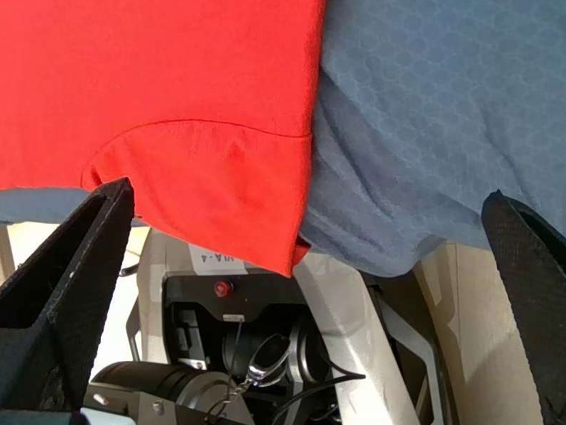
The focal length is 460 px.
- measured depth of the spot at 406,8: 185 mm.
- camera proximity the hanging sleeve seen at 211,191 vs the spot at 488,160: The spot at 488,160.
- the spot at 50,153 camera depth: 325 mm.
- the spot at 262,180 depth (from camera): 241 mm.
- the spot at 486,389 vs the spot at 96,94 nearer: The spot at 96,94.
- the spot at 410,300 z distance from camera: 698 mm.
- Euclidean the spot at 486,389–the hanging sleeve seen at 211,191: 753 mm.
